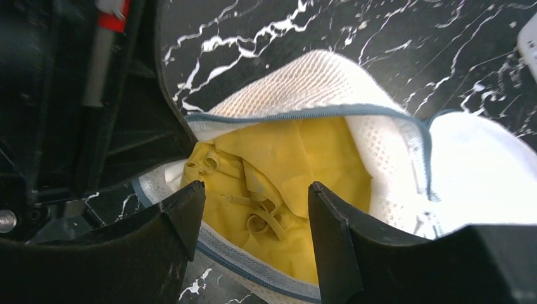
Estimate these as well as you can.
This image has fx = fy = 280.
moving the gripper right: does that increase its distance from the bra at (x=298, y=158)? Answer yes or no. no
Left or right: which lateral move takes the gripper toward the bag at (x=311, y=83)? right
